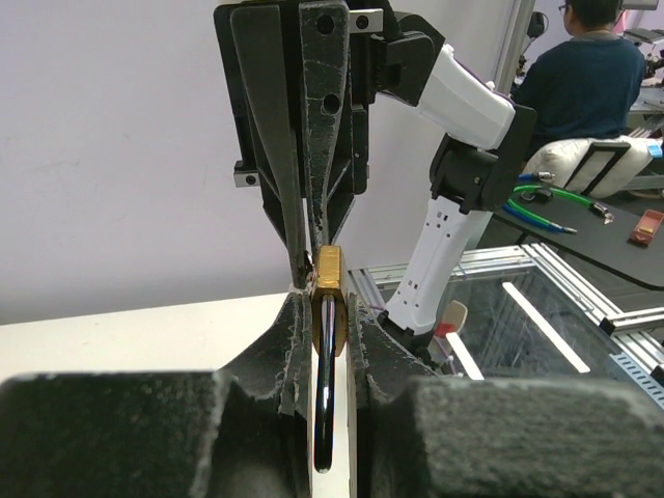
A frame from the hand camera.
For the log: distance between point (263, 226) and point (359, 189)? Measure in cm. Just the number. 60.4
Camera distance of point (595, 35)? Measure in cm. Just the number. 166.9
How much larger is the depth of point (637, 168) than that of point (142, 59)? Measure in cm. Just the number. 109.1
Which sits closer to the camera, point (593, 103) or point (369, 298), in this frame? point (369, 298)
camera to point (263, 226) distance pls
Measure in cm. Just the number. 81.5
